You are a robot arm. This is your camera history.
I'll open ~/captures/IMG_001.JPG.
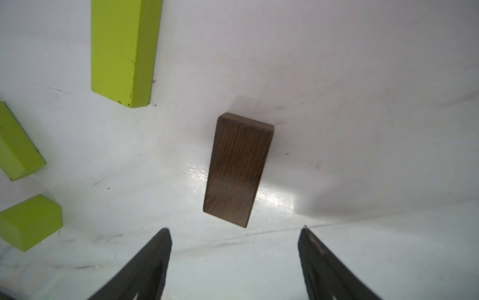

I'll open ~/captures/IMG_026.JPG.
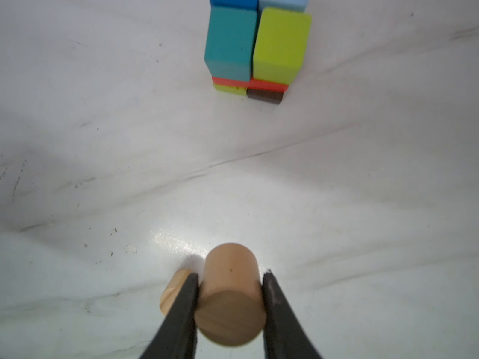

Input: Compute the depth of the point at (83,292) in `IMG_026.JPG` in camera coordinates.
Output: 21.6 centimeters
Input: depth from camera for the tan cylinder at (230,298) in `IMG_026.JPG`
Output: 7.9 centimeters
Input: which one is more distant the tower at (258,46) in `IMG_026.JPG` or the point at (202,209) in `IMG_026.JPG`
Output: the point at (202,209) in `IMG_026.JPG`
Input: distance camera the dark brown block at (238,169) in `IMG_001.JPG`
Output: 9.1 centimeters
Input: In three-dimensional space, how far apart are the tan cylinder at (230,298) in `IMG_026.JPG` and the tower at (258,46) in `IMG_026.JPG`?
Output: 12.6 centimeters
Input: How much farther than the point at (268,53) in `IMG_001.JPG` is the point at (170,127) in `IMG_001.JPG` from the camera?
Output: 2.7 centimeters
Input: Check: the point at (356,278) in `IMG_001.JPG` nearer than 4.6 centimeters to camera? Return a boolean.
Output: false
